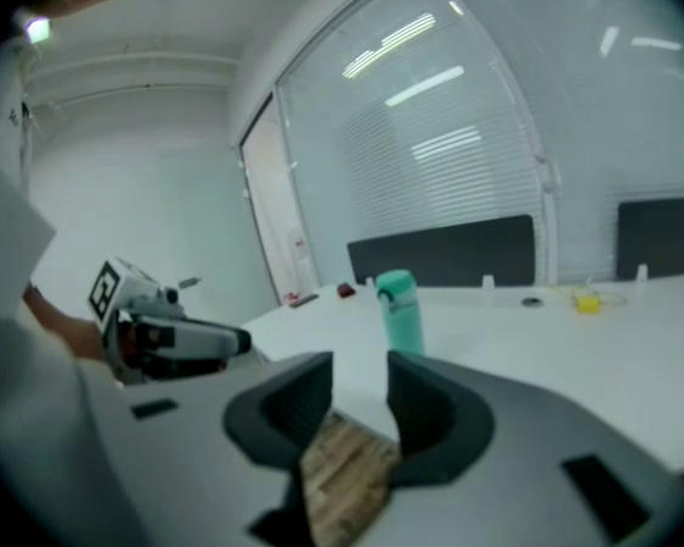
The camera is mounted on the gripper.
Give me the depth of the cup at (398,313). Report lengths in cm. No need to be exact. about 26 cm
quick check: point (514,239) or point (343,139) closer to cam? point (514,239)
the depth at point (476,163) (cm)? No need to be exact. about 47 cm
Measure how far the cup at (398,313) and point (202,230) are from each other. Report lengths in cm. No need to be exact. about 201 cm
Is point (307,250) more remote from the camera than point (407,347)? yes
